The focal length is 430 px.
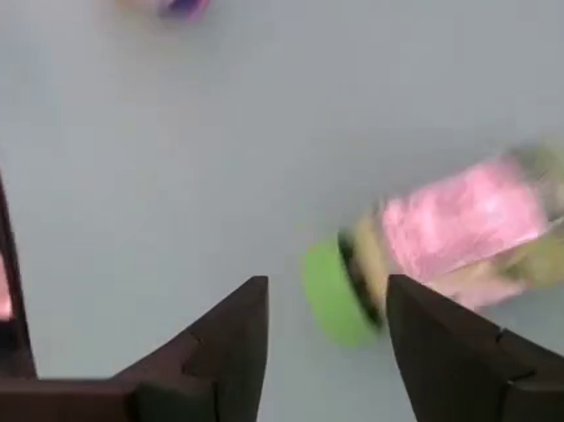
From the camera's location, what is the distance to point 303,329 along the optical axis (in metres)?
0.204

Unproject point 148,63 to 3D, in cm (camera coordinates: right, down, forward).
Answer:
(-7.9, -8.7, 25.3)

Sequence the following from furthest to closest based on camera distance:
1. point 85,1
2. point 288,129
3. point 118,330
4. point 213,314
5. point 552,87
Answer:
point 85,1, point 118,330, point 288,129, point 552,87, point 213,314

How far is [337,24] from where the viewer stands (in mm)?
215

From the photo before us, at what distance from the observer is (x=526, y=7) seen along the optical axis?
0.184 metres

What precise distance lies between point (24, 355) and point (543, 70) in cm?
32.0

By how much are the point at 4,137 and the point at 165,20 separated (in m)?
0.138

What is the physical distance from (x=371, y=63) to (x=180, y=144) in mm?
111

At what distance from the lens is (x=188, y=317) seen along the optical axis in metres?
0.226

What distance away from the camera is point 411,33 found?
0.201 meters

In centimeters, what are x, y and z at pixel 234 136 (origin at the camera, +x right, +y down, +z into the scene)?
(-2.5, -4.0, 22.8)

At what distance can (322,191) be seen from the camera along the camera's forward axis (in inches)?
8.17

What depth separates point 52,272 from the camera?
0.262m

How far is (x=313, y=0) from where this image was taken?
221mm

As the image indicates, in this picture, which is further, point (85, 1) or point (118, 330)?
point (85, 1)

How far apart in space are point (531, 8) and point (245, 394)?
199 mm

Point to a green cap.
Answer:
(337, 294)

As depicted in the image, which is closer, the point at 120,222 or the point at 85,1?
the point at 120,222
